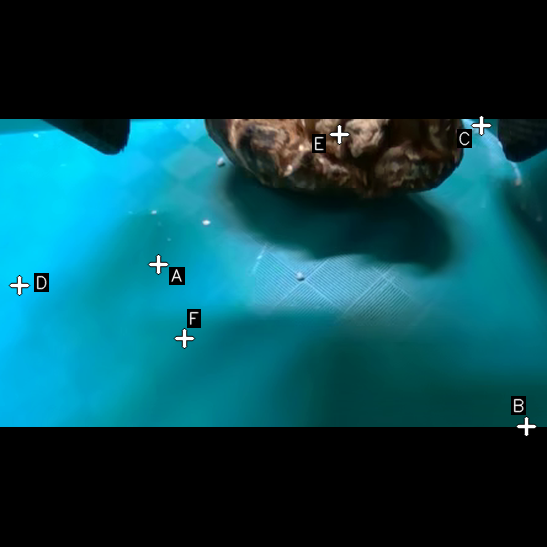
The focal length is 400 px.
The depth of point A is 10.2 cm.
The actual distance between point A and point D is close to 3.6 cm.
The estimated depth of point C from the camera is 10.9 cm.
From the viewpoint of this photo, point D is 10.6 cm away.
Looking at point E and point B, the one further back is point E.
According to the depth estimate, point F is 8.9 cm from the camera.
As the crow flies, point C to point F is 9.9 cm.
